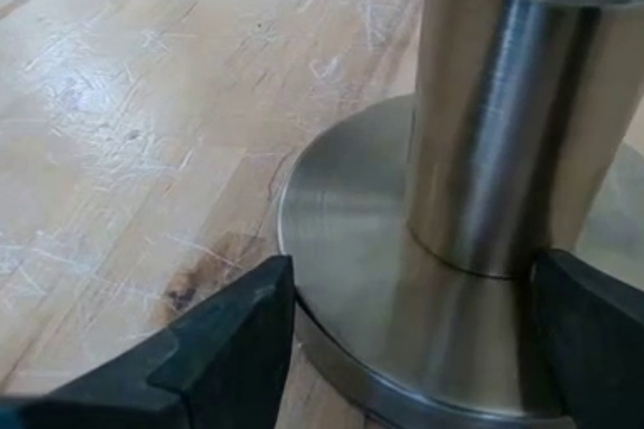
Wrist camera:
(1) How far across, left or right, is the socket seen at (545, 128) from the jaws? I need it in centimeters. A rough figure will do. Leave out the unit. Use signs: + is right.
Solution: 2
